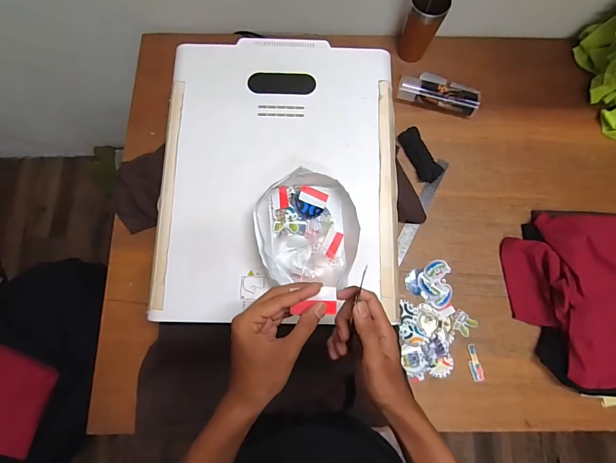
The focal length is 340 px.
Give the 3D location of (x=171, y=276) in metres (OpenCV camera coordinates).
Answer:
(-0.220, 0.072, 0.554)

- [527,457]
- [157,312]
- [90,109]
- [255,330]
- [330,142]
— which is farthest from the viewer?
[90,109]

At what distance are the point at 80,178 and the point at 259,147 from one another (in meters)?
1.40

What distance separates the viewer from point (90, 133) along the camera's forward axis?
5.423 feet

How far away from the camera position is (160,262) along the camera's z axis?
0.56 metres

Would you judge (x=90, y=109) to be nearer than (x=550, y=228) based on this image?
No

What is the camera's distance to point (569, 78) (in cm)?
82.9

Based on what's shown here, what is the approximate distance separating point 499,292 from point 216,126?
661mm

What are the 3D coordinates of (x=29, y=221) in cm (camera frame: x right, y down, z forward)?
(-125.6, -4.4, 154.6)

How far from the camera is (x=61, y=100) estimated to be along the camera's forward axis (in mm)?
1561

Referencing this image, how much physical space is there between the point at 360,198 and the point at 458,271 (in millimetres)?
308

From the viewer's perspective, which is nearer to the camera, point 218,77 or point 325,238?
point 325,238

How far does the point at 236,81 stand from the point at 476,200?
56.0 cm

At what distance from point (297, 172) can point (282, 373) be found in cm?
29.9

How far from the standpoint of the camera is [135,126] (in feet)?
2.57

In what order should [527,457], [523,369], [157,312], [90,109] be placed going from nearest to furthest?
[157,312] < [523,369] < [527,457] < [90,109]

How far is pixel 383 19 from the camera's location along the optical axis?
795 mm

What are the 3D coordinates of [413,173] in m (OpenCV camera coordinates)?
(0.240, -0.131, 0.777)

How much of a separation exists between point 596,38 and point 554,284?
0.60 m

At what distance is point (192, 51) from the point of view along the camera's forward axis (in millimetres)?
623

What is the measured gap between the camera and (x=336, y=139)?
1.994ft

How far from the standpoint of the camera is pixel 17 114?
1.56 metres

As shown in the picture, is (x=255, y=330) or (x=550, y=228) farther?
(x=550, y=228)
